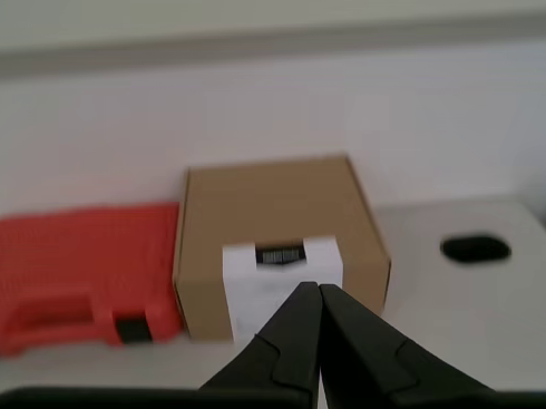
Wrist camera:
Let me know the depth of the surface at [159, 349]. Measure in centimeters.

approximately 49.4 cm

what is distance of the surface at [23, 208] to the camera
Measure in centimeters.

approximately 61.5 cm

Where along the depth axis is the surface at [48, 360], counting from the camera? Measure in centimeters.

approximately 48.9 cm

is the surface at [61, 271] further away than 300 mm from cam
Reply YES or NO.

YES

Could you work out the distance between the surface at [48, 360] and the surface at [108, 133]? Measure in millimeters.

approximately 282 mm

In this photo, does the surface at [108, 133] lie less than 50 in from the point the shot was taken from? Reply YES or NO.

YES

